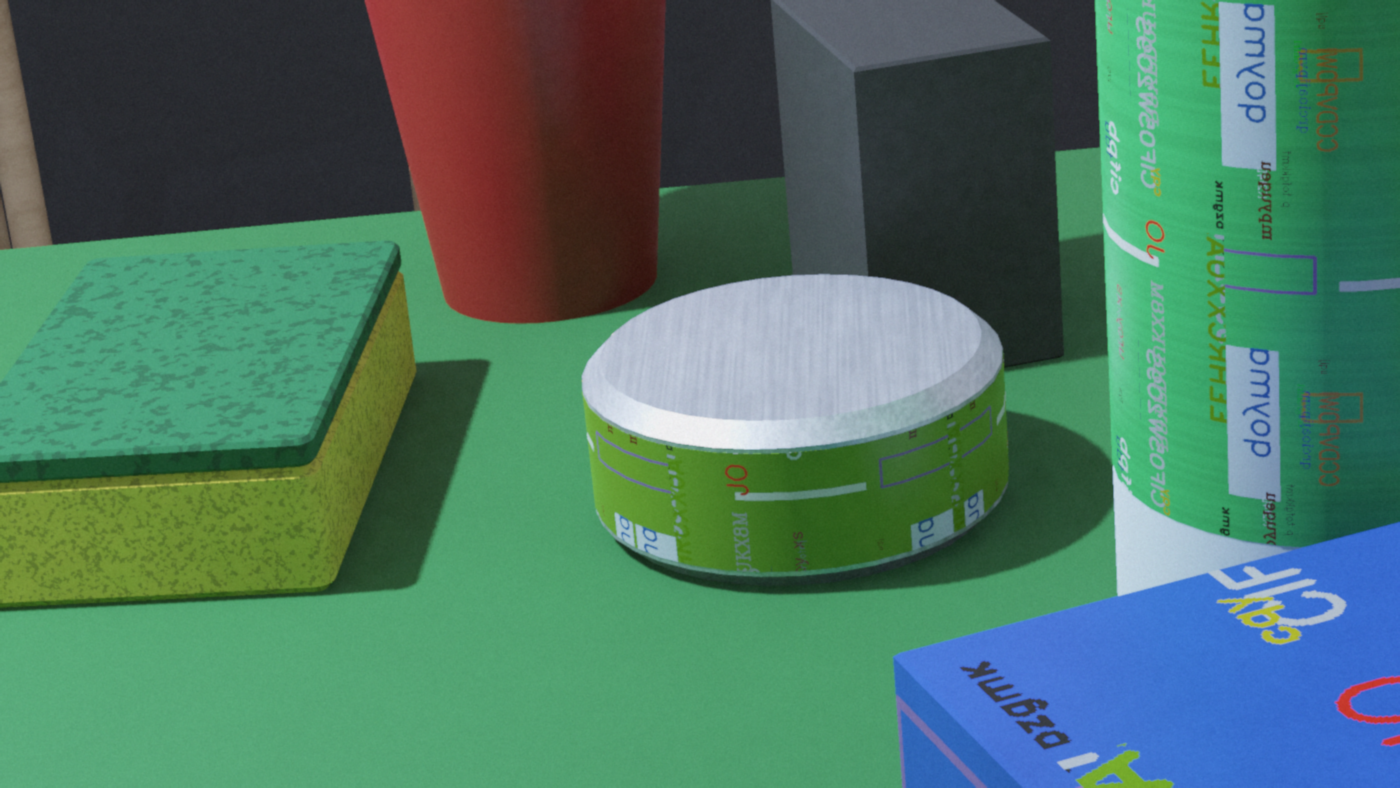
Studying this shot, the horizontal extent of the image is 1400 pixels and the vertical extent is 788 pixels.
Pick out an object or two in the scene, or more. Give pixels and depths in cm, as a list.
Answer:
- sponge (201,423): 58.8 cm
- box (925,155): 64.1 cm

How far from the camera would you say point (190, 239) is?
0.796 m

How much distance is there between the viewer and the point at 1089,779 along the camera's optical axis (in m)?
0.401

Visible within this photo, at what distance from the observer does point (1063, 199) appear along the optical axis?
765 millimetres

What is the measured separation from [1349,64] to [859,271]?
0.216 meters

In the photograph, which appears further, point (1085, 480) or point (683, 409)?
point (1085, 480)

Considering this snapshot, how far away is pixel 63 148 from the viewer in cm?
301.7

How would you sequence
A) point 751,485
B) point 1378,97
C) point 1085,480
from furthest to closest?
point 1085,480, point 751,485, point 1378,97

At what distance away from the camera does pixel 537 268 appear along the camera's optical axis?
0.709m

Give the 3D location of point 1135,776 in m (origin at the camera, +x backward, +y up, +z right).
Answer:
(-0.401, -0.052, 0.059)

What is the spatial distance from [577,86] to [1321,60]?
270mm

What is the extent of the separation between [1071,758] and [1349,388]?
96 millimetres

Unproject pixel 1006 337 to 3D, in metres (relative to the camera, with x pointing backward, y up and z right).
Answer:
(-0.662, 0.013, 0.068)

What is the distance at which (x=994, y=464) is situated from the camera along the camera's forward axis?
58.7 centimetres

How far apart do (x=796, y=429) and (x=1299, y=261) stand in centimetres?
12.6

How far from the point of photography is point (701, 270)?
740 mm

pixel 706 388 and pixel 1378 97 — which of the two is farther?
pixel 706 388

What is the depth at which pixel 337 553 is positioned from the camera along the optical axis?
59.4 centimetres
